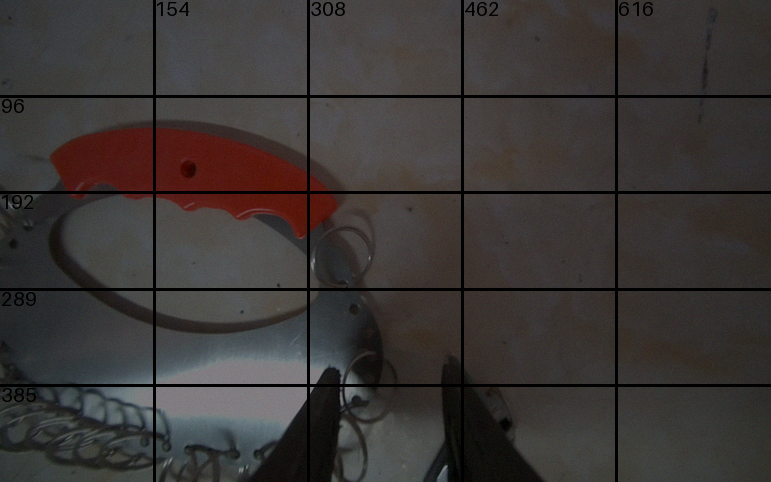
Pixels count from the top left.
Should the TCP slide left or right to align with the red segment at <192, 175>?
Left
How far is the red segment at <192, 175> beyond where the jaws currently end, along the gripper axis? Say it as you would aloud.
Forty-six millimetres
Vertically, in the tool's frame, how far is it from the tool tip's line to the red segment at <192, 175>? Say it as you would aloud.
Fifty-nine millimetres up
